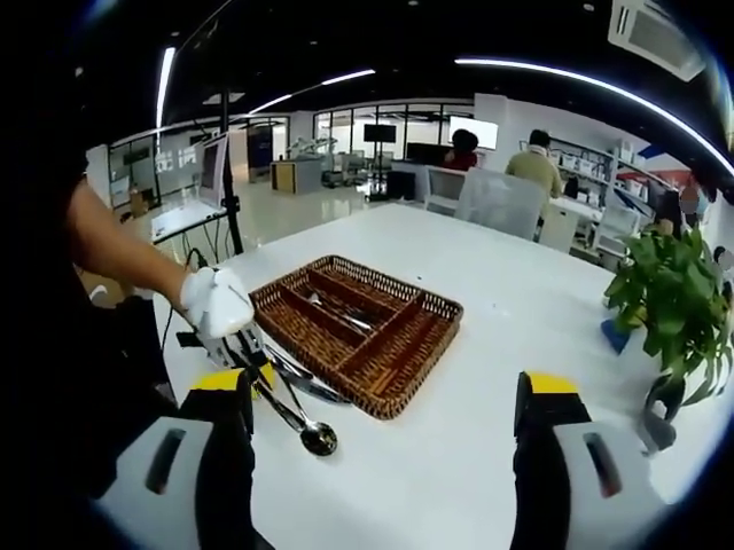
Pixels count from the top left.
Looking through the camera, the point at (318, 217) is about 368 cm away.
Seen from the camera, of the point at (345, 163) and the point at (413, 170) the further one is the point at (345, 163).
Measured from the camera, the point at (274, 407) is 28 cm away.
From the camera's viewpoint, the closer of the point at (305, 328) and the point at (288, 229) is the point at (305, 328).
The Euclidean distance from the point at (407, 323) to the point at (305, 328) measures 19 cm.
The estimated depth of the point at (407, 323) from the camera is 45 cm.
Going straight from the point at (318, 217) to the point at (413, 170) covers 216 cm.
